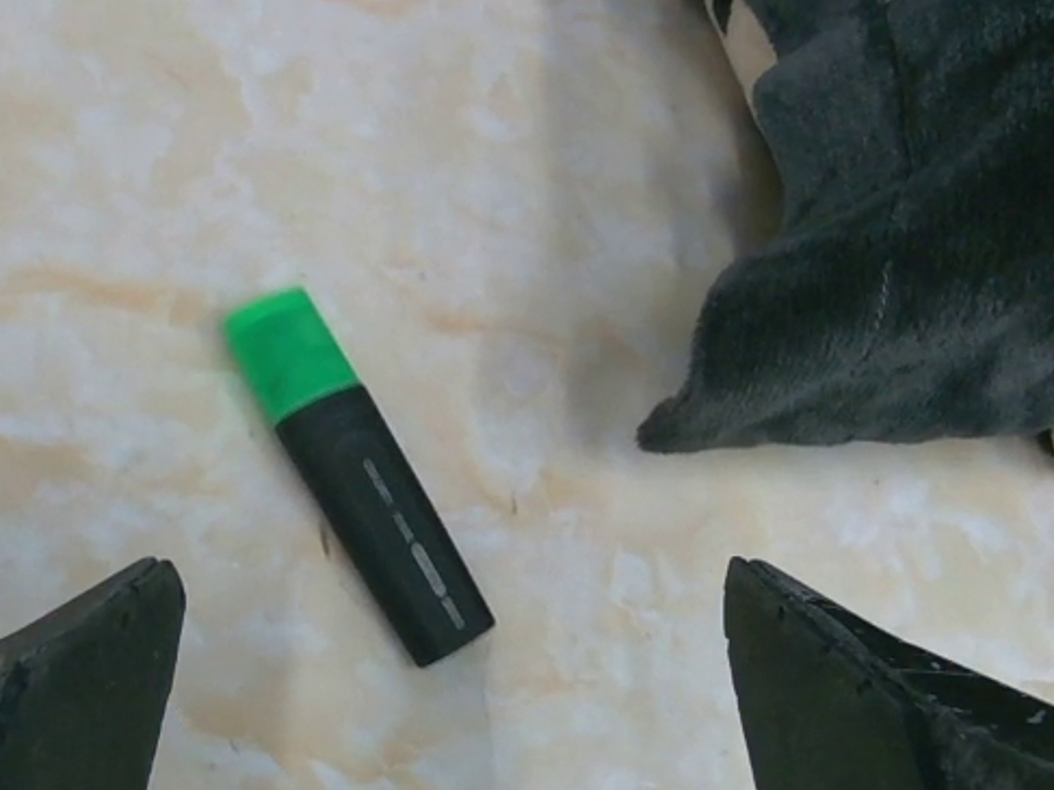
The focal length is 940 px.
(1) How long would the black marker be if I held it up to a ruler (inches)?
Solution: 4.1
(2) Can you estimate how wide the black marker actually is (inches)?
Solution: 1.0
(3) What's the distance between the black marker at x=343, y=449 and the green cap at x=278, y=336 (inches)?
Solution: 1.4
